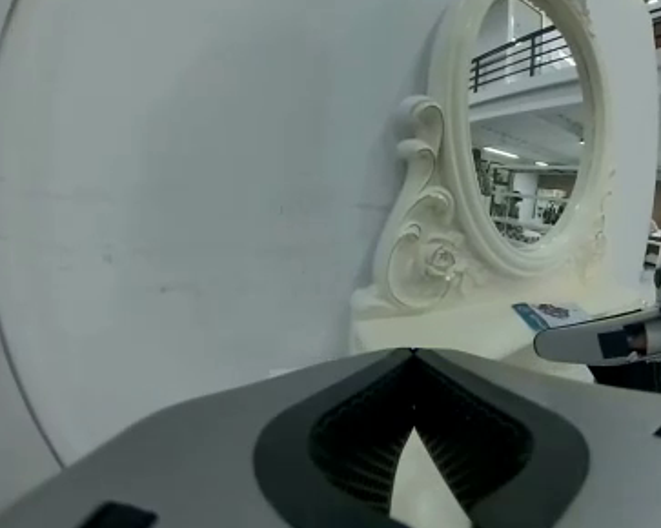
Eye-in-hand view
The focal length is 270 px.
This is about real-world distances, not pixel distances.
**Question:** Kindly provide the distance between point column 541, row 0 and point column 579, row 386. Tell me briefly.
**Answer:** The distance is about 0.716m.

**Question:** Kindly provide the distance between point column 281, row 283 and point column 315, row 44. Tell me briefly.
**Answer:** The distance is about 0.351m.

**Question:** Kindly provide the distance between point column 612, row 168 and point column 243, row 377. Tell me briefly.
**Answer:** The distance is about 0.930m.

